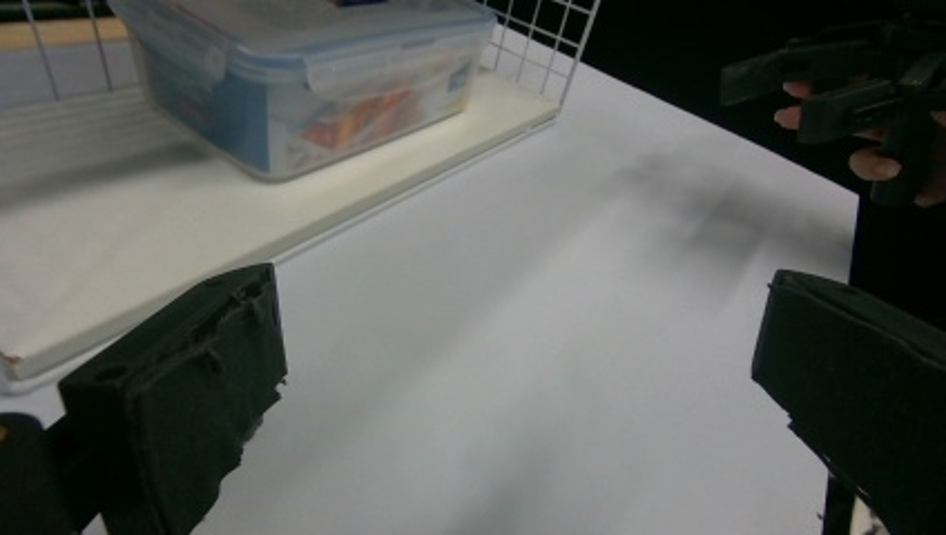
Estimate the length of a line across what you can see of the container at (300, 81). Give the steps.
Physical size ~ 19.6 cm
Edges: (146, 90), (469, 90)
Size in the image = 469 - 146 = 323 px
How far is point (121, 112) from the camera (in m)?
0.27
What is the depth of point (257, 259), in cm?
21.9
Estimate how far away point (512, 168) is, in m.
0.35
